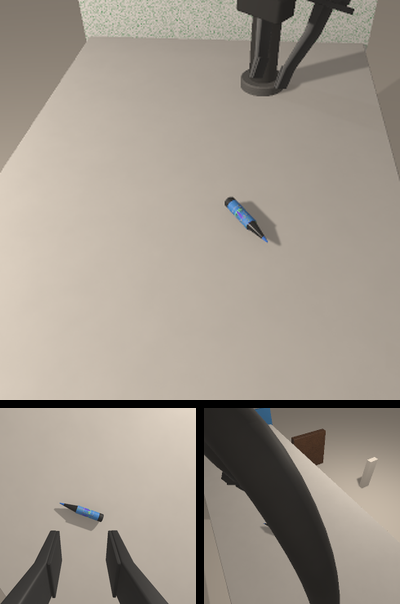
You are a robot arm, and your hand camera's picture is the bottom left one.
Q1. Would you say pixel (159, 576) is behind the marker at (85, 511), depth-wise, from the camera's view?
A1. yep

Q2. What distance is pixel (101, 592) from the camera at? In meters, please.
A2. 0.322 m

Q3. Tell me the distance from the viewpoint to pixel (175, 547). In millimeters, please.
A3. 351 mm

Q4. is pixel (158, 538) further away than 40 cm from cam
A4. nope

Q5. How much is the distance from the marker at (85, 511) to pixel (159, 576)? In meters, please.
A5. 0.232 m

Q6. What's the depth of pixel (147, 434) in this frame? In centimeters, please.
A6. 34.2 cm

